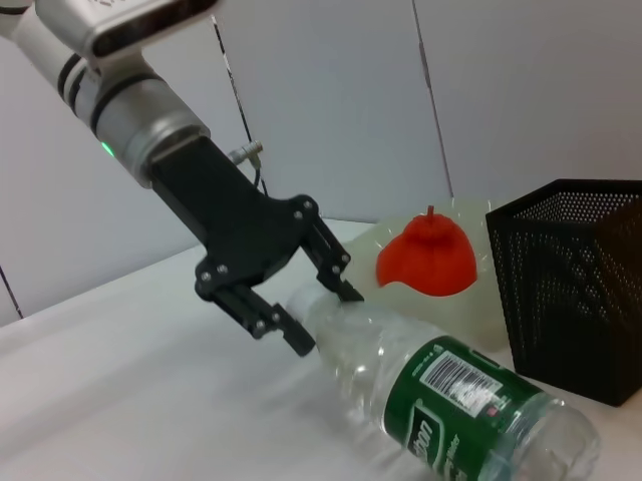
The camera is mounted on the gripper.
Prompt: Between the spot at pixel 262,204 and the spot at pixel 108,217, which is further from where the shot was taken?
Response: The spot at pixel 108,217

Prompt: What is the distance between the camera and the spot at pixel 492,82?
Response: 0.588 m

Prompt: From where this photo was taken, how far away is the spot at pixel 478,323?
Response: 0.470 m

